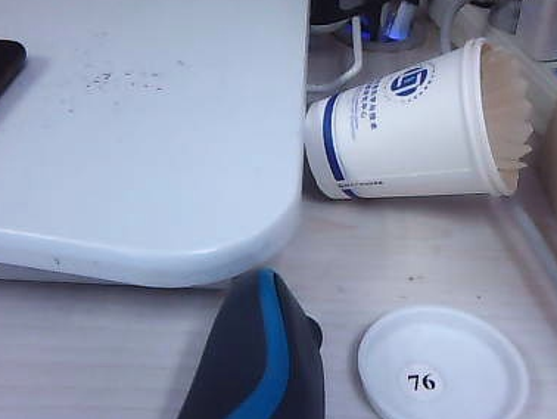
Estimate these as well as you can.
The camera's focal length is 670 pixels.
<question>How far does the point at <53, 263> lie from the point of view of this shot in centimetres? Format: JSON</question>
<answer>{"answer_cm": 25.3}</answer>
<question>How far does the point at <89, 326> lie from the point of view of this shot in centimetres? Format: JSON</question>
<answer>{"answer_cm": 28.9}</answer>
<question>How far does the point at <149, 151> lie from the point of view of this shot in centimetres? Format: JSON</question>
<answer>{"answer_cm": 29.9}</answer>
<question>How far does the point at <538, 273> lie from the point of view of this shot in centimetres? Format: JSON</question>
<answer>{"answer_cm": 32.3}</answer>
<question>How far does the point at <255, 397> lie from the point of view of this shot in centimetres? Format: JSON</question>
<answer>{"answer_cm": 20.2}</answer>
